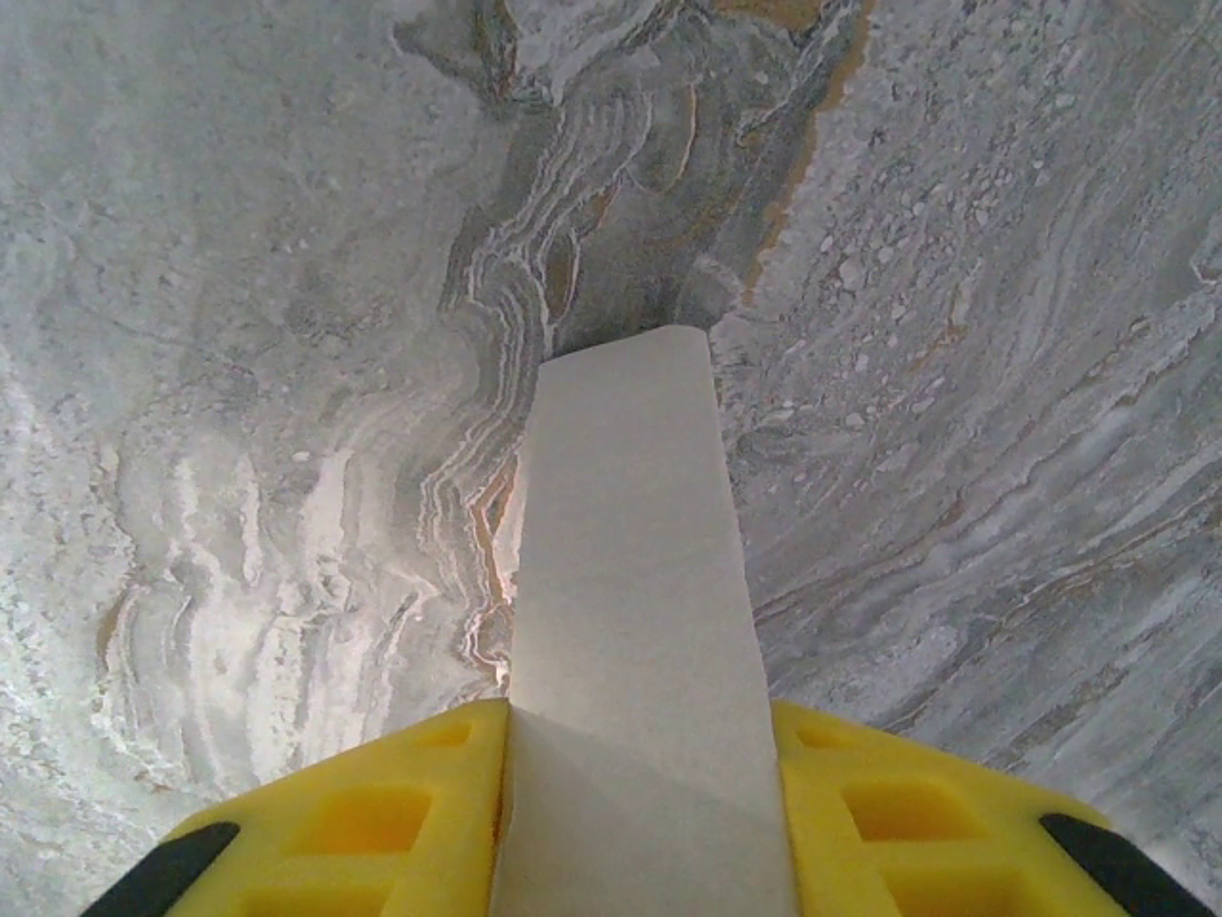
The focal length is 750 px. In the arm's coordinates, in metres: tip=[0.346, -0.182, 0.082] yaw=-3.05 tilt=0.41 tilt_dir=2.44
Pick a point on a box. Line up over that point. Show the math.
Box: pixel (631, 575)
Where the gripper would land: (524, 409)
Offset right in the image ≈ 0.004 m
Offset up in the image ≈ 0.015 m, ignoring height (the point only appears below the landing spot because of the viewpoint)
Image right, in the arm's axes = (cos(yaw), sin(yaw)) = (cos(-3.05), sin(-3.05)) = (-0.996, -0.091)
Image up, in the arm's axes = (-sin(yaw), cos(yaw)) = (0.091, -0.996)
Move = offset right × image right + offset up × image up = 0.004 × (-0.996, -0.091) + 0.015 × (0.091, -0.996) = (-0.003, -0.015) m
Goal = tip + move = (0.346, -0.182) + (-0.003, -0.015) = (0.343, -0.197) m
Length of the move = √((-0.003)² + (-0.015)²) = 0.015 m
Lined up already (within 0.02 m)? 0.015 < 0.02, so yes
